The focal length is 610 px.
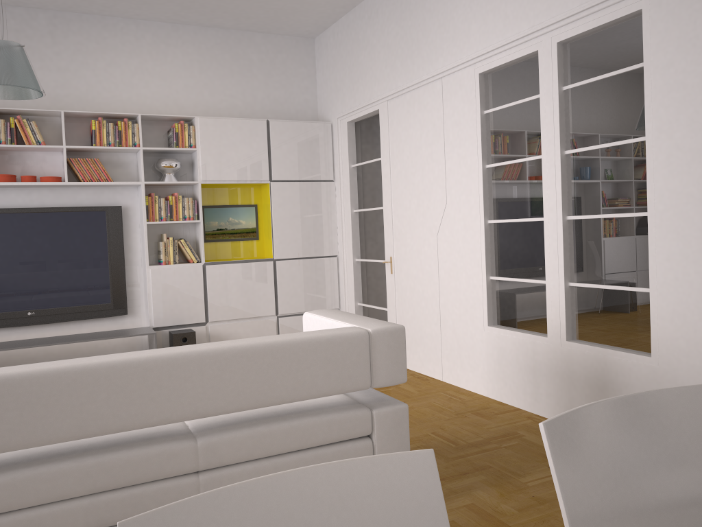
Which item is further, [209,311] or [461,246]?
[209,311]

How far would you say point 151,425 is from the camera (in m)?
2.22

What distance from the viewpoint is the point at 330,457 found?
254cm

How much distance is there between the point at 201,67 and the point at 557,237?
170 inches

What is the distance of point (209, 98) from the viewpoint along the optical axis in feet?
21.3

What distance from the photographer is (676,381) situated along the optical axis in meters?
3.12

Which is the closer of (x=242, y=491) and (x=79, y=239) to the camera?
(x=242, y=491)

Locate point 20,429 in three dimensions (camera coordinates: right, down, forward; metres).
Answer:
(-1.10, 0.60, 2.03)

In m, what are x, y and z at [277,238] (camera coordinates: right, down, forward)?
(-0.78, -0.13, 6.42)

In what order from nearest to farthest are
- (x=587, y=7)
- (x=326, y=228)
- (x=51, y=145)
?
1. (x=587, y=7)
2. (x=51, y=145)
3. (x=326, y=228)

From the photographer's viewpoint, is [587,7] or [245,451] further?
[587,7]

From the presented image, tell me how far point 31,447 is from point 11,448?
6 centimetres

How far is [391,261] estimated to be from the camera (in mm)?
5671

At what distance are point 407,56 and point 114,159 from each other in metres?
3.01

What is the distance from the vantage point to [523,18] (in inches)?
156

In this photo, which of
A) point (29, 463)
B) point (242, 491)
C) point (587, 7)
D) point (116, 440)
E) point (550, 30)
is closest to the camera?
point (242, 491)

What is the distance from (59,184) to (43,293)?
1.03 metres

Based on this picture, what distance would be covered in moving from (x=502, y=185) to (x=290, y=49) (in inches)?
142

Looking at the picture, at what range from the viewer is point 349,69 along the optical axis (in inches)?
246

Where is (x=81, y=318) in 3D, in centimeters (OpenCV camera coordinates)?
(-258, 65, 581)

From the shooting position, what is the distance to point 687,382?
3064 mm

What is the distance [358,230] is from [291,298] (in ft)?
3.32

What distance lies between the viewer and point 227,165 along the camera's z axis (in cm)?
619
